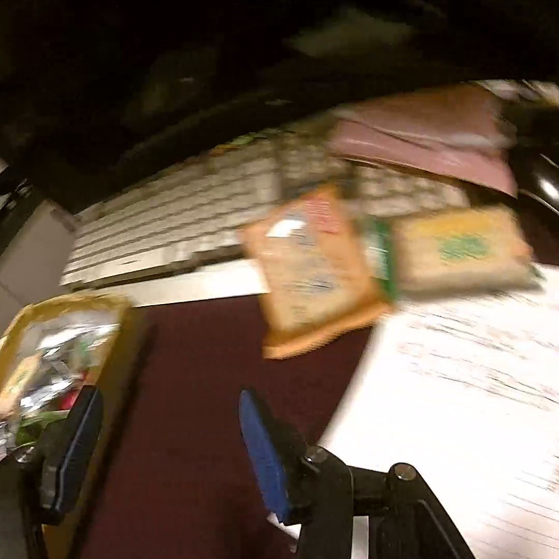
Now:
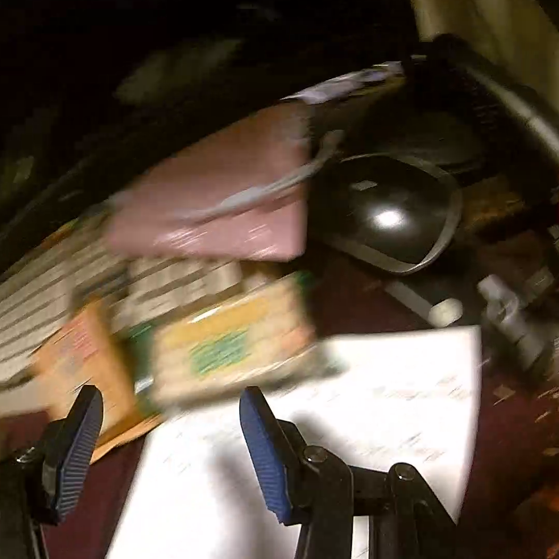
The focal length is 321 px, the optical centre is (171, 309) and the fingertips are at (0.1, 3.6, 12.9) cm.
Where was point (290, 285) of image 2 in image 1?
[510, 213]
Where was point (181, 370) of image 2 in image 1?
[428, 257]
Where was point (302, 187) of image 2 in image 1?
[504, 151]
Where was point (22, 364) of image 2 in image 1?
[212, 245]
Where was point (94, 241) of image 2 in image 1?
[304, 146]
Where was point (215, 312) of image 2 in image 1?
[454, 217]
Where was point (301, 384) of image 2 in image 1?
[515, 293]
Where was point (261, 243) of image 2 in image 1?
[486, 177]
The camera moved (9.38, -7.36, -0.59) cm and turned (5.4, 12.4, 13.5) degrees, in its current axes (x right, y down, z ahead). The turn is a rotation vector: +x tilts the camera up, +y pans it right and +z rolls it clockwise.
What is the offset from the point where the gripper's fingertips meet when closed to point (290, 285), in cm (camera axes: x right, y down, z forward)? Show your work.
Same point in image 1: (510, 213)
Lens distortion: too large to triangulate
Depth by eye ≈ 14.6 cm
Right of the camera ≈ 5.7 cm
Down from the camera ≈ -1.2 cm
Offset = (right, down, depth) - fingertips = (5.7, -1.2, 14.6) - (0.1, 3.6, 12.9) = (5.6, -4.8, 1.7) cm
Is that point where the fingertips would close? no
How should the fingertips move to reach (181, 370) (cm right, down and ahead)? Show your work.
Same point in image 1: (428, 257)
Lens distortion: too large to triangulate
Depth by eye ≈ 16.2 cm
Right of the camera = (x - centre x) · depth / focal length = (181 - 171) · 16.2 / 321 = 0.5 cm
Down from the camera = (y - centre y) · depth / focal length = (370 - 309) · 16.2 / 321 = 3.1 cm
Offset = (right, down, depth) - fingertips = (0.5, 3.1, 16.2) - (0.1, 3.6, 12.9) = (0.4, -0.5, 3.3) cm
Is that point where the fingertips would close? no
